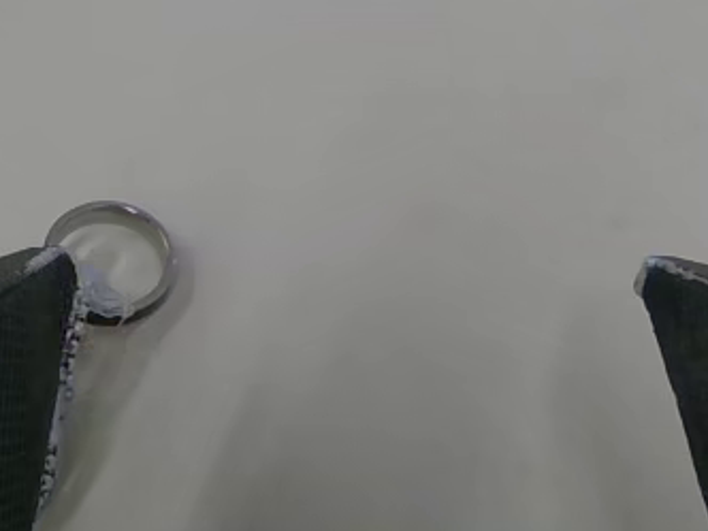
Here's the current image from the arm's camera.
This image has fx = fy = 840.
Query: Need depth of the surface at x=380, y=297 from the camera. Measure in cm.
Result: Around 13.7 centimetres.
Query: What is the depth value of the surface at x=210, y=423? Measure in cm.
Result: It's roughly 12.4 centimetres from the lens.
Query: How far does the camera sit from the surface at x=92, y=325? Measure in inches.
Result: Roughly 5.2 inches.
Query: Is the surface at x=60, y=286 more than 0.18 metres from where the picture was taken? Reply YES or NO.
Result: NO.
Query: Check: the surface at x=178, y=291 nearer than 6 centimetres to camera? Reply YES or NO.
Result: NO.
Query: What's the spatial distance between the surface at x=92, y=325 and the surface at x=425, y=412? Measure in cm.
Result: It comes to 5.4 centimetres.
